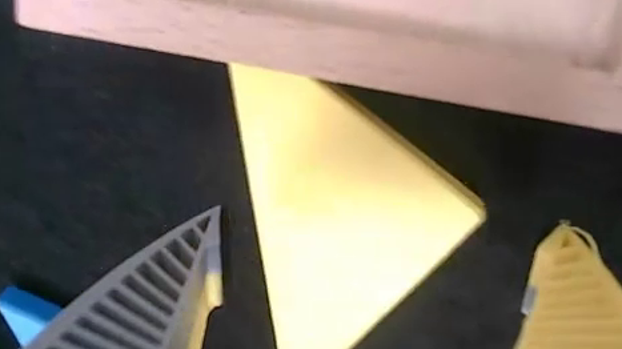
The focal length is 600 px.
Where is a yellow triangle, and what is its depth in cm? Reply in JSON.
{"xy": [338, 207], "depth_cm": 13.3}
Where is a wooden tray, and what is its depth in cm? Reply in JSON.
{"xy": [312, 43], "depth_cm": 12.4}
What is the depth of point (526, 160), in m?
0.13
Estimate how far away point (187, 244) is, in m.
0.11
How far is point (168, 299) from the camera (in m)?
0.10
